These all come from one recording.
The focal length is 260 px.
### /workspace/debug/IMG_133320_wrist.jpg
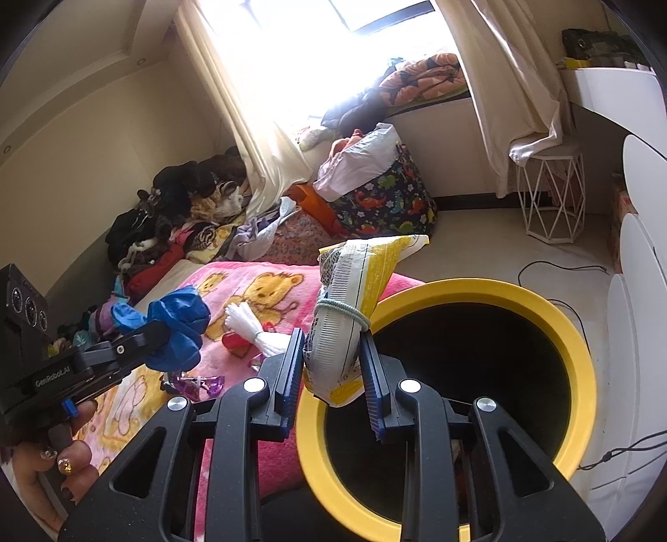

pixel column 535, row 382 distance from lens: 19 cm.
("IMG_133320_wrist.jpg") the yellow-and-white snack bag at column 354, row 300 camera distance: 12 cm.
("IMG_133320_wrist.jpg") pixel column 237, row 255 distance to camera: 160 cm.
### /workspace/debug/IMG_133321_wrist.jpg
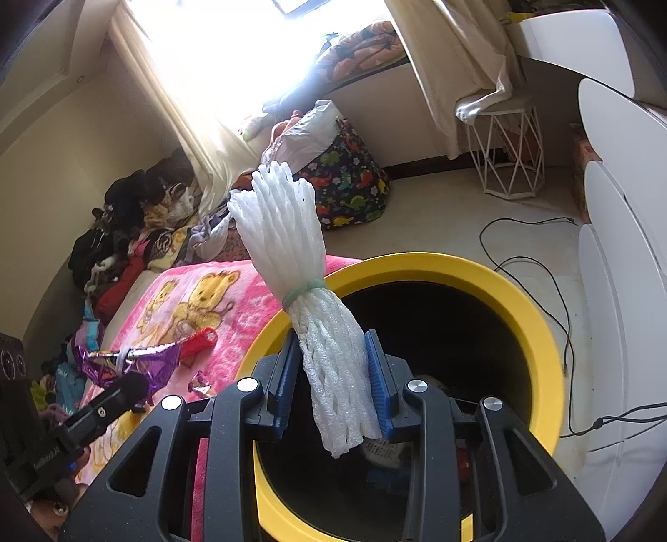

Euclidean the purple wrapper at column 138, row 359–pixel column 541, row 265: 97 cm.
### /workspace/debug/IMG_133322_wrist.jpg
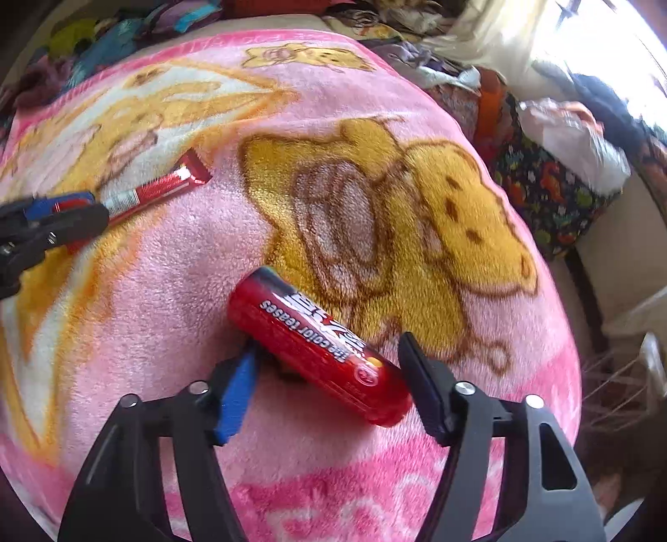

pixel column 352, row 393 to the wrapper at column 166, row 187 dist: 13 cm.
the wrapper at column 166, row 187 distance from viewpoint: 11 cm.
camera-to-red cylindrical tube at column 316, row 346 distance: 8 cm.
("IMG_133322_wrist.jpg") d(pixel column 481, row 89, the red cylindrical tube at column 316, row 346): 138 cm.
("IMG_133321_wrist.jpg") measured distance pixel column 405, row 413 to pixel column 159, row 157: 298 cm.
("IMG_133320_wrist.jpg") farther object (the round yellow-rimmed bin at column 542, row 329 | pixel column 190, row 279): Pixel column 190, row 279.
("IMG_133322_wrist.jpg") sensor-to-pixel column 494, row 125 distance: 101 cm.
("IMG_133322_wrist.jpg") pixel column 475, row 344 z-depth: 11 cm.
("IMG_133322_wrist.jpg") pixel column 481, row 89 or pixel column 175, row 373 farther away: Pixel column 481, row 89.
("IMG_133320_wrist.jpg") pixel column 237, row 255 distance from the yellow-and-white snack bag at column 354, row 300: 161 cm.
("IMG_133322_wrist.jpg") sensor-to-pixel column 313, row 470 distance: 8 cm.
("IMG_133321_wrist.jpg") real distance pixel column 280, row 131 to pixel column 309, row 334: 125 cm.
